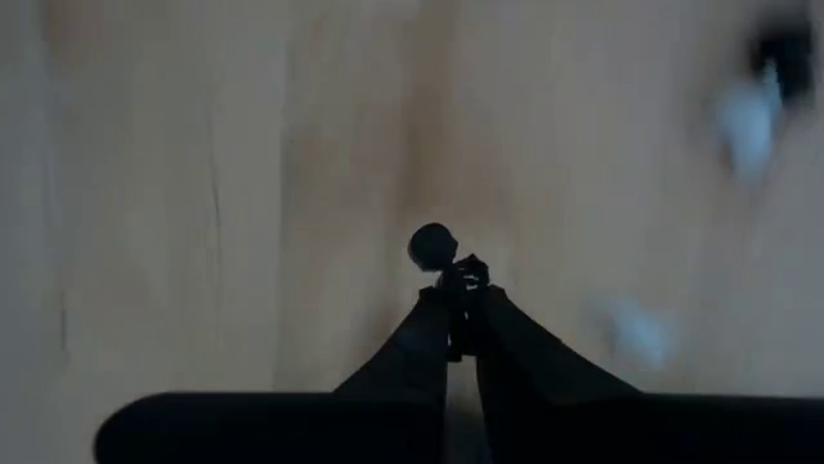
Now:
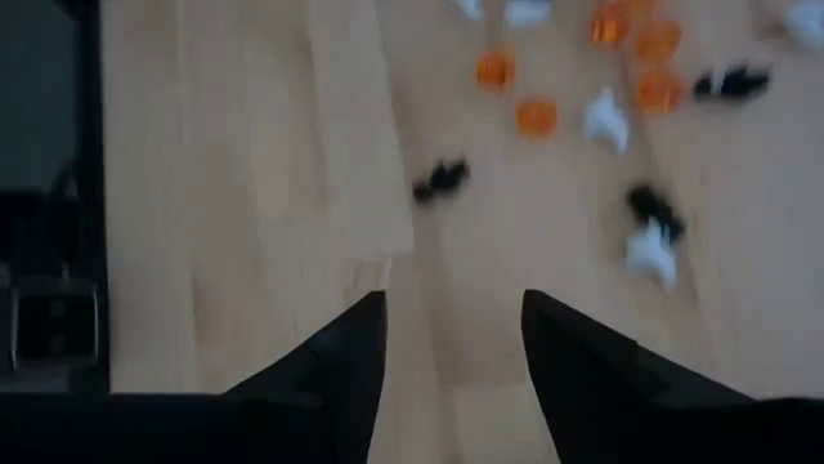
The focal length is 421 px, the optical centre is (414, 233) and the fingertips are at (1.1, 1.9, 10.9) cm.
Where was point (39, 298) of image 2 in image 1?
out of view
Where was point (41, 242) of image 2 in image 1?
out of view
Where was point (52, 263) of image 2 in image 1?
out of view
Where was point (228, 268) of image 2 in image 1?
out of view
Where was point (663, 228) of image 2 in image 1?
[778, 82]
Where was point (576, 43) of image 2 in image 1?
out of view
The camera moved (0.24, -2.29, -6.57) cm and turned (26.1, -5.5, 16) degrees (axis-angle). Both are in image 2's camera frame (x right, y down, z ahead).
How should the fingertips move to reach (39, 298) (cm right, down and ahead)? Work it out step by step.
In image 1: out of view, so can't triangulate
Estimated depth ≈ 21.6 cm
Right of the camera ≈ -19.5 cm
Down from the camera ≈ 3.4 cm
From the fingertips = (right, down, depth) − fingertips = (-19.5, 3.4, 21.6) − (1.1, 1.9, 10.9) = (-20.6, 1.5, 10.7) cm
Between the fingers? no
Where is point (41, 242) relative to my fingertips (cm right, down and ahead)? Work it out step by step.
In image 1: out of view, so can't triangulate
Estimated depth ≈ 24.5 cm
Right of the camera ≈ -22.0 cm
Down from the camera ≈ 0.5 cm
From the fingertips = (right, down, depth) − fingertips = (-22.0, 0.5, 24.5) − (1.1, 1.9, 10.9) = (-23.1, -1.4, 13.6) cm
Between the fingers? no
